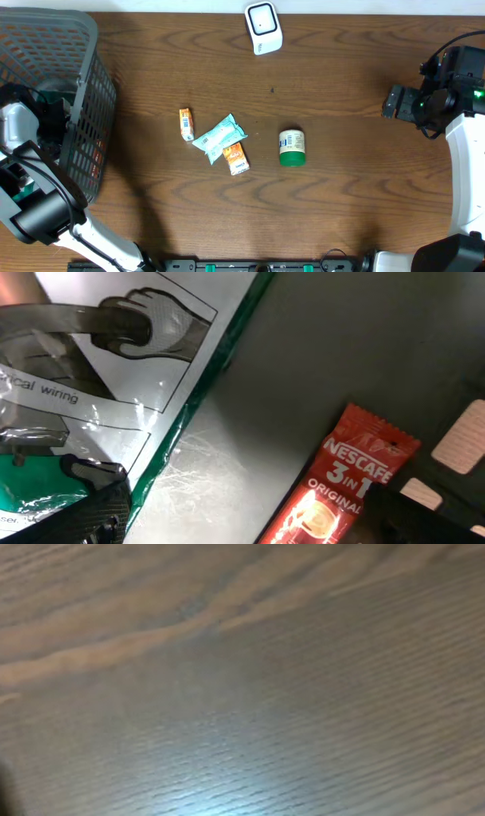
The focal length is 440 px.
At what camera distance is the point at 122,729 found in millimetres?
291

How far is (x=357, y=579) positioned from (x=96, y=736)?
7.81 inches

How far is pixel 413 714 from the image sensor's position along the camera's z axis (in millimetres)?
270

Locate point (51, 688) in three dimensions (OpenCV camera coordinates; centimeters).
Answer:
(-12.7, 0.6, 29.6)

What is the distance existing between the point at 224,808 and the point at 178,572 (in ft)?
0.514

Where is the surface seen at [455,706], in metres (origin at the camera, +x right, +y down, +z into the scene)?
(0.134, 0.017, 0.267)

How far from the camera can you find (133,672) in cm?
28.9

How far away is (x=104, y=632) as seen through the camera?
29.0 centimetres

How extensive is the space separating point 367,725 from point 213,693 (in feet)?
0.331

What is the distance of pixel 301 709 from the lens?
27.8cm

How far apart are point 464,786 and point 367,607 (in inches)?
5.05

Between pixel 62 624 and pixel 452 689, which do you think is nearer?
pixel 452 689

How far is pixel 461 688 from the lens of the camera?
266 mm

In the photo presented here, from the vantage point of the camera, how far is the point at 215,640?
0.282 meters

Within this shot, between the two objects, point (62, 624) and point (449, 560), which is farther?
point (62, 624)

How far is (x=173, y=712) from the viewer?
287mm

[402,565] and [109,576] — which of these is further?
[109,576]

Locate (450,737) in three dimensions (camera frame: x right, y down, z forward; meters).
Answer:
(0.131, 0.036, 0.268)

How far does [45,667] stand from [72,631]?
3.1 cm

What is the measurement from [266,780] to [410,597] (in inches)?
5.80

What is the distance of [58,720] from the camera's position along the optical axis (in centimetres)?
29.6
